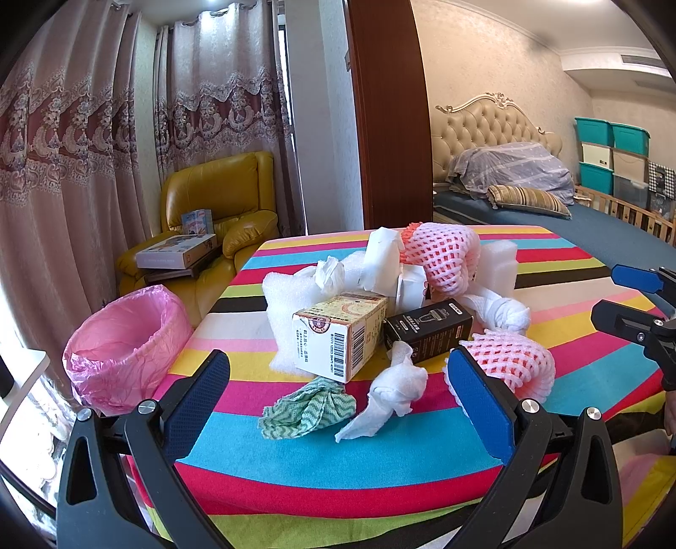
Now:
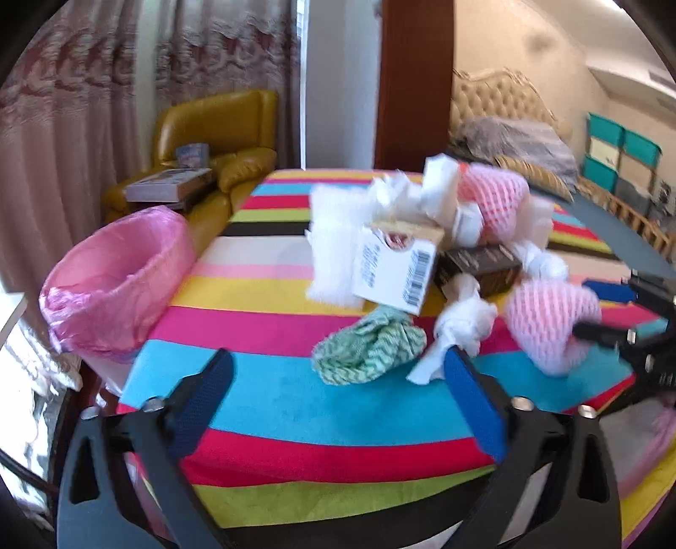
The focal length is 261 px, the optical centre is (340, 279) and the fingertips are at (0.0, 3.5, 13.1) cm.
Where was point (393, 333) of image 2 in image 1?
[320, 400]
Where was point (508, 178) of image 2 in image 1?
[452, 234]
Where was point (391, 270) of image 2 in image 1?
[318, 349]
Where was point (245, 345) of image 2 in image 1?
[220, 406]
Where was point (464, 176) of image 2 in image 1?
[410, 240]
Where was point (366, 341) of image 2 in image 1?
[300, 406]
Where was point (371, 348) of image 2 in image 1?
[303, 411]
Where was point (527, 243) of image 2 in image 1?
[486, 291]
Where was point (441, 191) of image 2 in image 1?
[378, 264]
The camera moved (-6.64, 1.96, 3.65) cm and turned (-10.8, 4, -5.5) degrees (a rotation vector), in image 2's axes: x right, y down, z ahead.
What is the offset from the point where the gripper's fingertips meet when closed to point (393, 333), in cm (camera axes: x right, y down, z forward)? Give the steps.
In image 1: (320, 400)
Lens distortion: small
Without the rotation = (320, 400) rotated by (10.8, -4, 5.5) degrees = (295, 342)
Disparity in x = 295 - 393 = -98 px
Pixels from centre = 295 - 340 = -45 px
Depth = (focal length × move right - pixels from centre × move ahead) / disparity = (261 × (-6.64) - (-45) × 3.65) / (-98) = (-1733.04 - (-164.25)) / (-98) = -1568.79 / (-98) = 16.0 cm
Right of the camera ≈ 3.4 cm
Down from the camera ≈ 3.4 cm
Offset = (right, down, depth) - fingertips = (3.4, 3.4, 16.0) - (0.0, 3.5, 13.1) = (3.4, -0.1, 2.9) cm
Between the fingers? no
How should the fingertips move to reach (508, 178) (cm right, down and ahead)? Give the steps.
In image 1: (452, 234)
Lens distortion: too large to triangulate
Depth ≈ 21.6 cm
Right of the camera ≈ 17.6 cm
Down from the camera ≈ -10.5 cm
Offset = (right, down, depth) - fingertips = (17.6, -10.5, 21.6) - (0.0, 3.5, 13.1) = (17.6, -14.0, 8.5) cm
Between the fingers? no
